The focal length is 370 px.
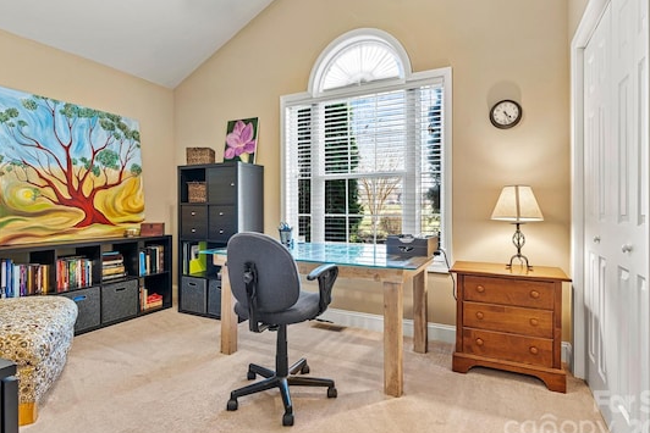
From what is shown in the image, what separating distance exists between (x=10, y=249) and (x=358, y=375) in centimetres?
280

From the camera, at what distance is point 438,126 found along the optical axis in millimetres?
3096

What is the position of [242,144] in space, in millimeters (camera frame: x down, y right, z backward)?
(-792, -900, -4024)

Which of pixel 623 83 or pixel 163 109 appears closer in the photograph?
pixel 623 83

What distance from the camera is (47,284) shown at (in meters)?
3.17

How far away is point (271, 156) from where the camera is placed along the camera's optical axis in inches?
153

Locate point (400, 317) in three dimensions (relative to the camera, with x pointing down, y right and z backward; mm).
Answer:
(601, 448, -2221)

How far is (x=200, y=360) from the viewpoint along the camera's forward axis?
2704mm

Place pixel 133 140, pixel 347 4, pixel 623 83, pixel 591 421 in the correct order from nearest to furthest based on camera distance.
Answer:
pixel 623 83 < pixel 591 421 < pixel 347 4 < pixel 133 140

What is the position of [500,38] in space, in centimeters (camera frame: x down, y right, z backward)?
(-138, 136, -280)

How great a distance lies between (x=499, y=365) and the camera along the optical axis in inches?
94.1

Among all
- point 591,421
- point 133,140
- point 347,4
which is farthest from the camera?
point 133,140

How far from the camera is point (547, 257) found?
2.72m

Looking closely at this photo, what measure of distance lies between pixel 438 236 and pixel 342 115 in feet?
4.77

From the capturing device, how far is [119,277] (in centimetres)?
365

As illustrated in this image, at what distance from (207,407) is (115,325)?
1.92 metres

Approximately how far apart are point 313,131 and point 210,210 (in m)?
1.33

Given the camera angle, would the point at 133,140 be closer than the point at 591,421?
No

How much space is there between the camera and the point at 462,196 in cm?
297

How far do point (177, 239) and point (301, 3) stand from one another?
9.32 feet

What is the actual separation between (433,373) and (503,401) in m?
0.47

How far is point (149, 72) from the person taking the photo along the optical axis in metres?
4.11
